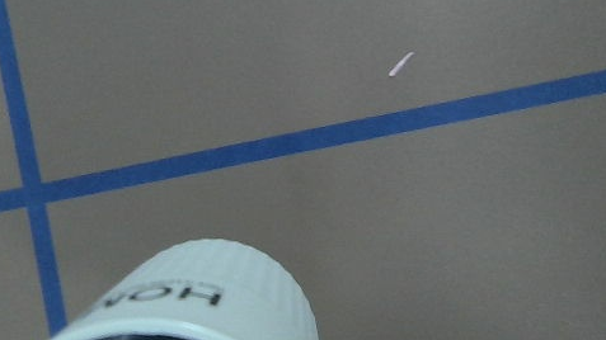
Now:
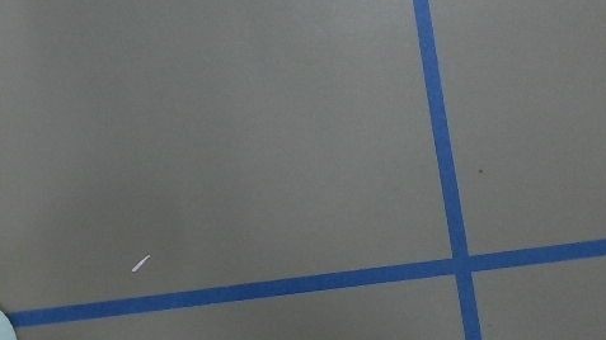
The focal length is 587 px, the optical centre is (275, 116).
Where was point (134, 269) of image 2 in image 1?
[390, 74]
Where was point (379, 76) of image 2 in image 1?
out of view
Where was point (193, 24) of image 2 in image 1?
out of view
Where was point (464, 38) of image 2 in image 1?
out of view
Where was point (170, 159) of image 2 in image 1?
out of view
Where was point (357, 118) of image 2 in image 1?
out of view
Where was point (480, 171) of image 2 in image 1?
out of view
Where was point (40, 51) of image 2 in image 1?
out of view
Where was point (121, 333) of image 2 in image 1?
[379, 161]
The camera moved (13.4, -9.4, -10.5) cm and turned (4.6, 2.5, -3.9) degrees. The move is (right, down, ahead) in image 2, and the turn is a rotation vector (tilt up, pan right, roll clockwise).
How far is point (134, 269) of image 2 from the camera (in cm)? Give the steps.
In image 1: (390, 74)
Lens distortion: small
With the camera's turn undone = (390, 74) rotated by (-4.6, -2.5, 3.9) degrees = (364, 128)
Parallax in x = 364 - 134 = 230 px
Pixels from centre = 364 - 275 = 89 px
Depth = (focal length * move right - pixels from centre * move ahead) / parallax = (587 * 13.4 - 89 * (-10.5)) / 230 = (7865.8 - (-934.5)) / 230 = 8800.3 / 230 = 38.3 cm
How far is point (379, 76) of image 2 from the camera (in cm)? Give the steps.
In image 1: out of view, so can't triangulate
Depth ≈ 38.4 cm
